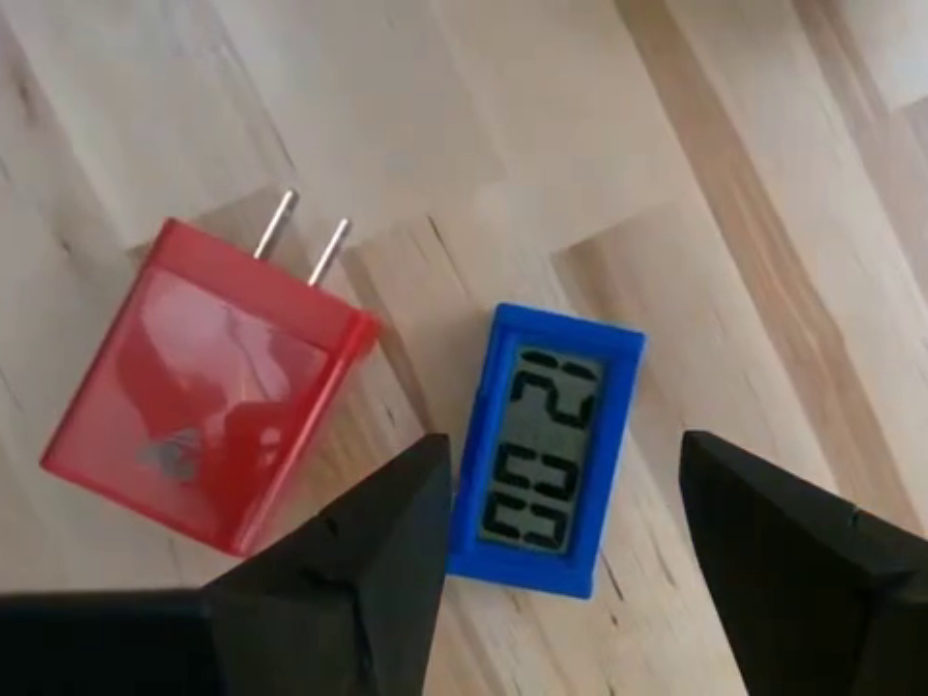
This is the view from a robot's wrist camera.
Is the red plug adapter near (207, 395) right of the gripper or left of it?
Left, as far as I can tell.
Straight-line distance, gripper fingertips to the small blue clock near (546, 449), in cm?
That's about 2.5 cm.
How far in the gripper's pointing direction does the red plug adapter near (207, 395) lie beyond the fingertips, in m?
Still 0.009 m.
